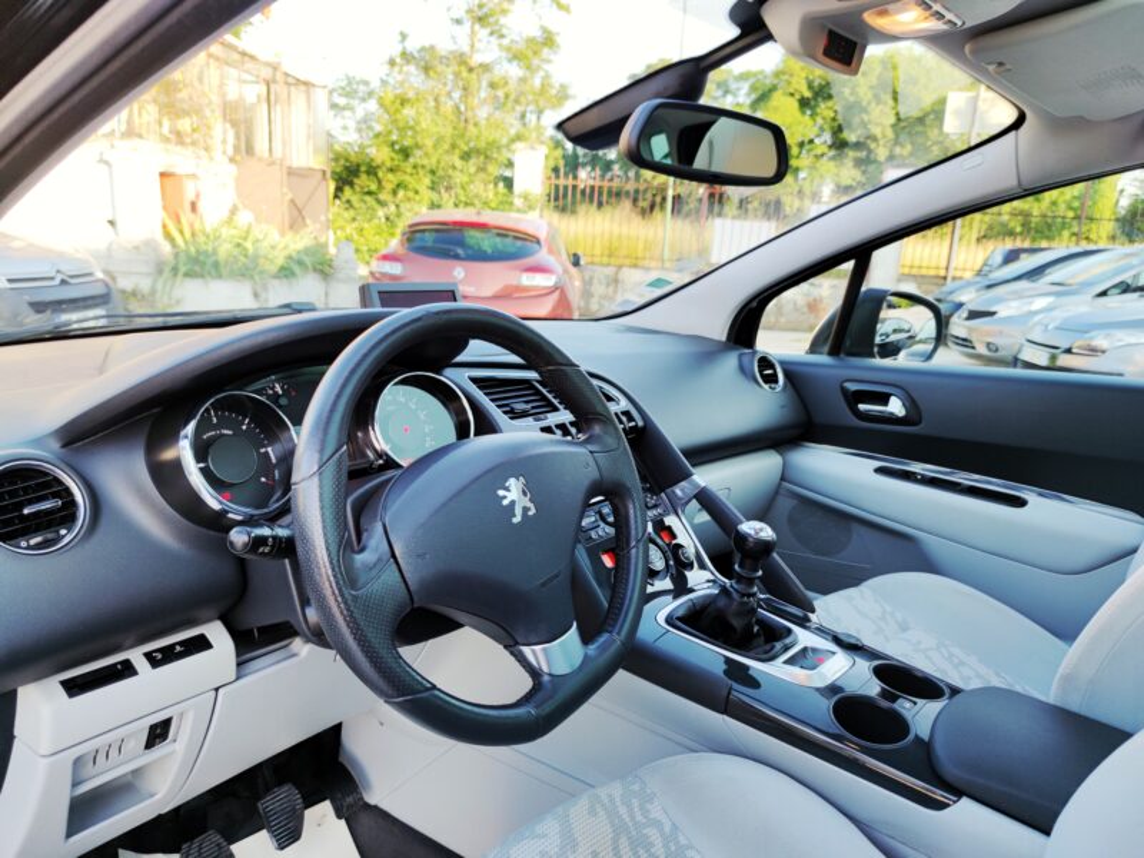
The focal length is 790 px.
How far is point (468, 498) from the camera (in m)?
0.65
